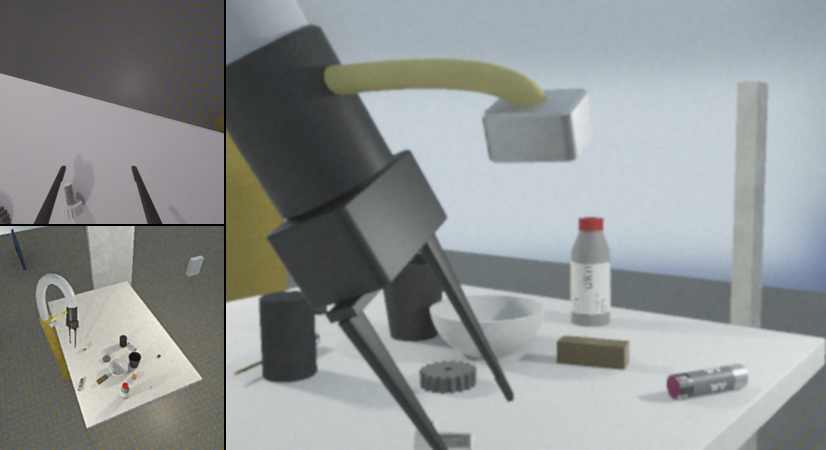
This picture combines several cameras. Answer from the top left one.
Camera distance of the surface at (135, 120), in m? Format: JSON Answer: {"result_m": 0.21}
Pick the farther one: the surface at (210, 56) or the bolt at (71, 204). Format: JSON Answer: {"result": "surface at (210, 56)"}
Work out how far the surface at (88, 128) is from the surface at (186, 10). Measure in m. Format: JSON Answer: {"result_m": 1.08}
